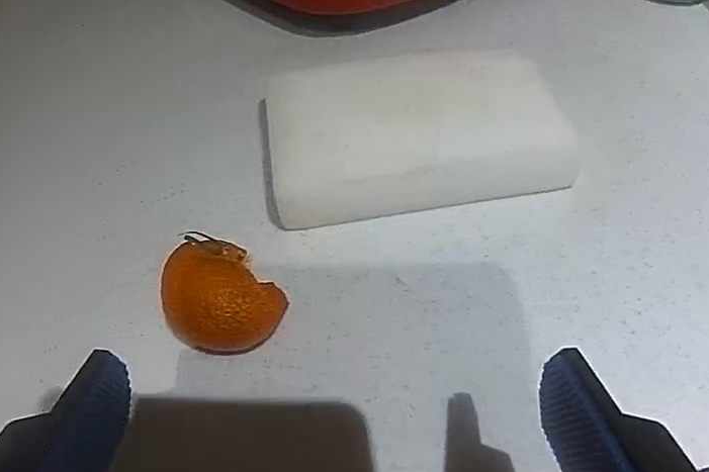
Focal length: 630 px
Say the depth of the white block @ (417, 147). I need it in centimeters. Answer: 19.7
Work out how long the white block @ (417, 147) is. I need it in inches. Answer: 4.0
